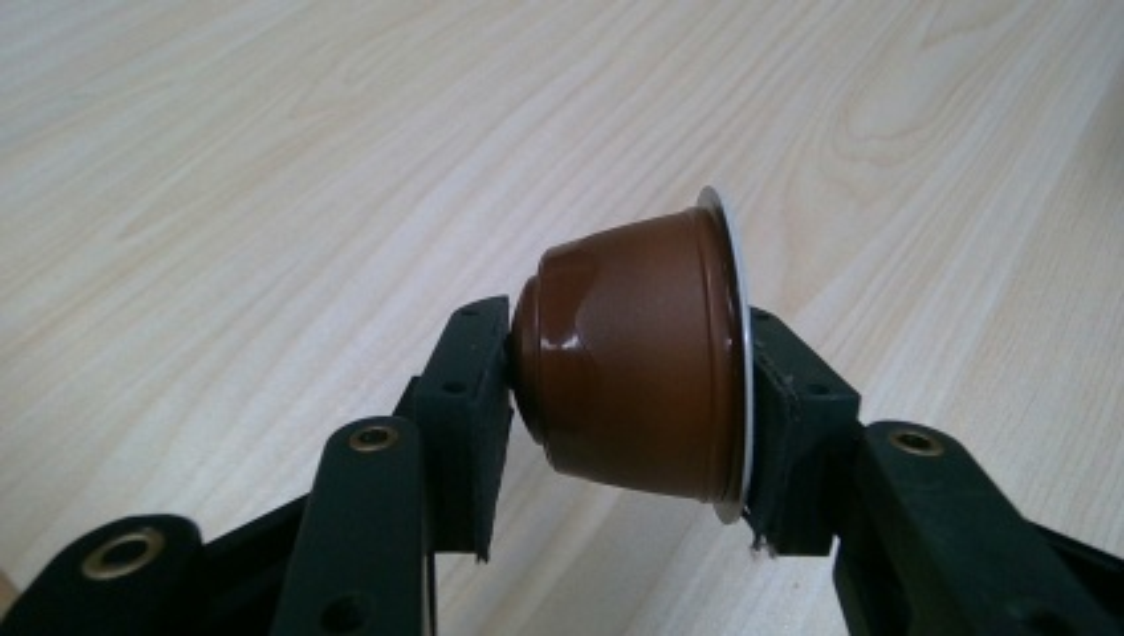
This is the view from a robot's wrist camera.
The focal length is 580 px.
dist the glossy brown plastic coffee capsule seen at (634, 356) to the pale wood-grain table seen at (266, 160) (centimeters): 19
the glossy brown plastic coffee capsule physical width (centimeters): 4
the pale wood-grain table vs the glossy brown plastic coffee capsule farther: pale wood-grain table
